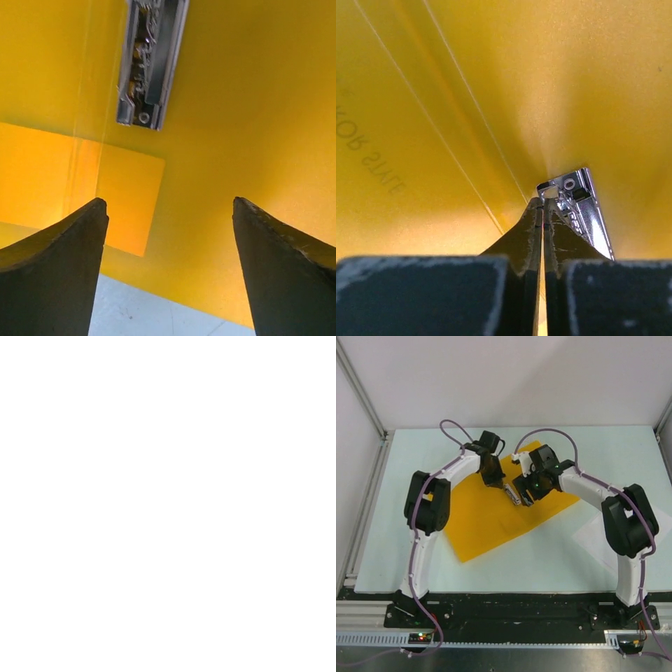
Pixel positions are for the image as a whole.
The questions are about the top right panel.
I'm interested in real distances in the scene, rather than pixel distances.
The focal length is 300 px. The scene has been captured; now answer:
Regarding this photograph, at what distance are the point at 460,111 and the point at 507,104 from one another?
20mm

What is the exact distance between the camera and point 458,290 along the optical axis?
0.107 ft

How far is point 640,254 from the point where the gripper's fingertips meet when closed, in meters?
0.100

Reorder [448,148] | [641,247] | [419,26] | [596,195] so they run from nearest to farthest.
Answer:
[419,26] < [448,148] < [596,195] < [641,247]

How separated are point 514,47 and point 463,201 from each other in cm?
7.1

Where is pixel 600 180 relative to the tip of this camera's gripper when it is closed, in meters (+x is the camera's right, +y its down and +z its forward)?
(0.033, -0.012, 0.012)

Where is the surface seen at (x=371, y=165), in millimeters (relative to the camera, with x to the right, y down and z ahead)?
(-52, -1, 127)

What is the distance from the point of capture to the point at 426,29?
110mm

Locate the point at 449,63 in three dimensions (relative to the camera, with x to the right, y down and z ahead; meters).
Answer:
(-0.020, -0.039, 0.116)

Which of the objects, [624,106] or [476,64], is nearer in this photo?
[476,64]

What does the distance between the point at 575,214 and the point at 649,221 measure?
2.36 inches

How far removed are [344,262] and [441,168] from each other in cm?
9.7

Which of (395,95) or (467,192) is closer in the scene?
(395,95)

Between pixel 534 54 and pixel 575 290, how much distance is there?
4.18 inches

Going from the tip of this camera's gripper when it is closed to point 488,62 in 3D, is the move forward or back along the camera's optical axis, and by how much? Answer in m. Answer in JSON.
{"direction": "back", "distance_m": 0.029}

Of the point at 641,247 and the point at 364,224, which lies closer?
the point at 364,224

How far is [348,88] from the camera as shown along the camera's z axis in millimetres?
113

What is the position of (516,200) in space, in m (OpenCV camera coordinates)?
(0.007, 0.016, 0.151)

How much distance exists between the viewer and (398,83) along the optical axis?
11.6cm

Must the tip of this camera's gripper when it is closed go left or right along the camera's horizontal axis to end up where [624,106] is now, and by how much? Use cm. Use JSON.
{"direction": "right", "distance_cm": 3.9}

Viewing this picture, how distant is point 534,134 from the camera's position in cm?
13.8

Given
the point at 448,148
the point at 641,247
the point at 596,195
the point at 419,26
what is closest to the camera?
the point at 419,26

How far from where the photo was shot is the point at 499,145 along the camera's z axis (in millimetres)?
137

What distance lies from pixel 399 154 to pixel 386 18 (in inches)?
1.94

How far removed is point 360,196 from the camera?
13.1 cm

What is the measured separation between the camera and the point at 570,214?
0.161m

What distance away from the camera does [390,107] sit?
0.390ft
